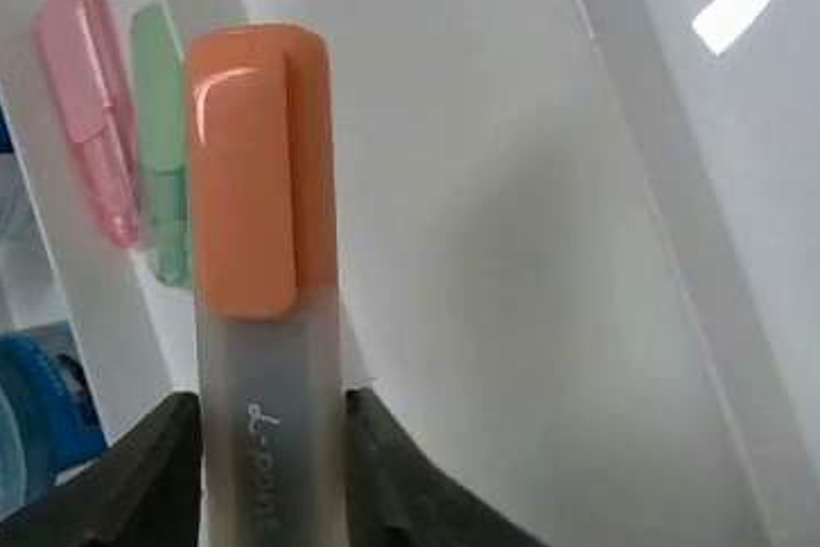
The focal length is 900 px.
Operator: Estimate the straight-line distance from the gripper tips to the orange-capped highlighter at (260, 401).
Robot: approx. 1.9 centimetres
